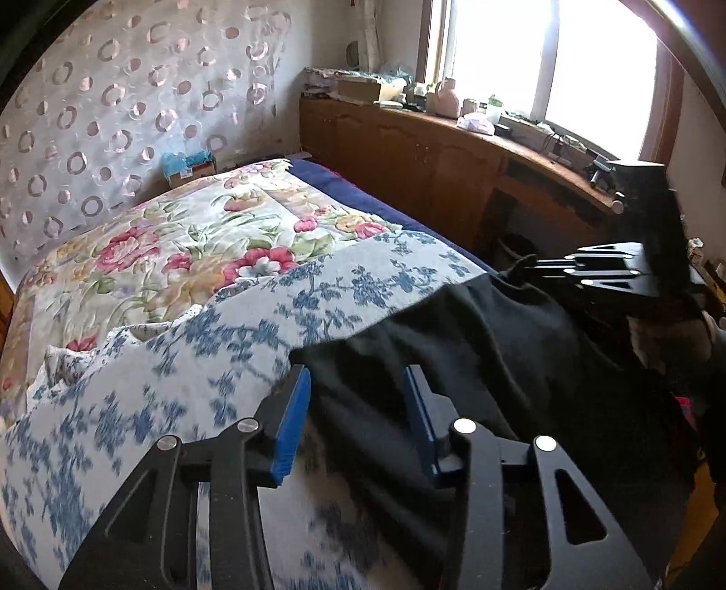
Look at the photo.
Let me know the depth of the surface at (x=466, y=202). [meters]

1.115 m

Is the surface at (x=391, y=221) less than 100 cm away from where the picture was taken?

yes

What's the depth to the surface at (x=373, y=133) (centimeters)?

126.5 cm

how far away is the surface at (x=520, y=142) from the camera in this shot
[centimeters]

103.3 cm

